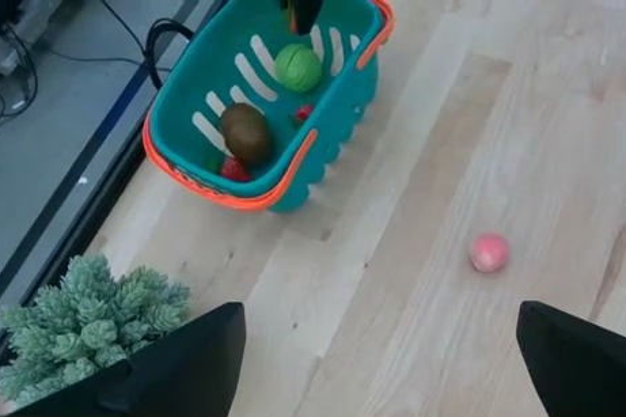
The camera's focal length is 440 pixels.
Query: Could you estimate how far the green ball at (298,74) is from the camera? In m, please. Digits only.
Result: 0.460
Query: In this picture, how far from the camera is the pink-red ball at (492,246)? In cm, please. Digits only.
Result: 36.5
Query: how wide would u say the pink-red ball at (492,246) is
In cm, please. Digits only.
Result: 3.1
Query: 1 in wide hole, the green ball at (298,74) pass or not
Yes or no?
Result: no
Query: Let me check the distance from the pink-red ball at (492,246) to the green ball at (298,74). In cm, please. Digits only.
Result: 26.7
